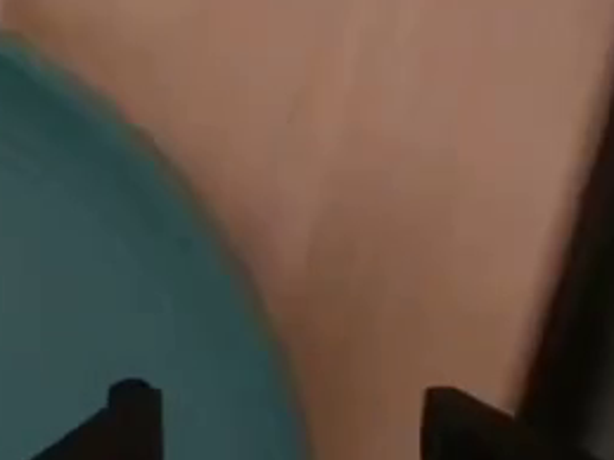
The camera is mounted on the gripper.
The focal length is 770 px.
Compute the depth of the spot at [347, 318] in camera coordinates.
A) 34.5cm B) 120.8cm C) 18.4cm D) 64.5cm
C
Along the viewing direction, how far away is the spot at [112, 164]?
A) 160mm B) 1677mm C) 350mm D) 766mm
A
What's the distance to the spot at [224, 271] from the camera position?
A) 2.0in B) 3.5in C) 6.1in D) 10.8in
C
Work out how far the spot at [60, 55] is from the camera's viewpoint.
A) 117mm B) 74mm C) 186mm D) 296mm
C
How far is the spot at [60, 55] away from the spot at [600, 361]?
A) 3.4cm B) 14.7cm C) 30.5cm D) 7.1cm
B
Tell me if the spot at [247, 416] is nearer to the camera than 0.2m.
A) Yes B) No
A
